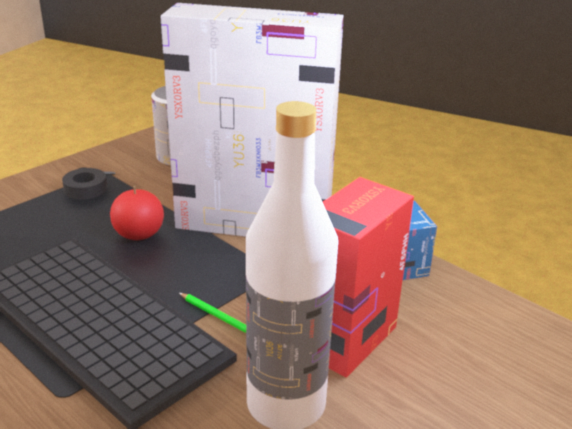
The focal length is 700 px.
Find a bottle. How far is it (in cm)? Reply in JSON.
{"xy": [290, 284], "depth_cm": 55.3}
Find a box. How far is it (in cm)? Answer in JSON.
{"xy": [366, 268], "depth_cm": 64.7}
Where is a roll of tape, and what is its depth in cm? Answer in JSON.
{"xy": [84, 183], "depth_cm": 98.8}
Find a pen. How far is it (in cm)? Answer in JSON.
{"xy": [215, 312], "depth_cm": 76.8}
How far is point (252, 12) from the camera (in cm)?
79.9
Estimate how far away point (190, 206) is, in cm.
90.5
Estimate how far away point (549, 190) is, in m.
2.90
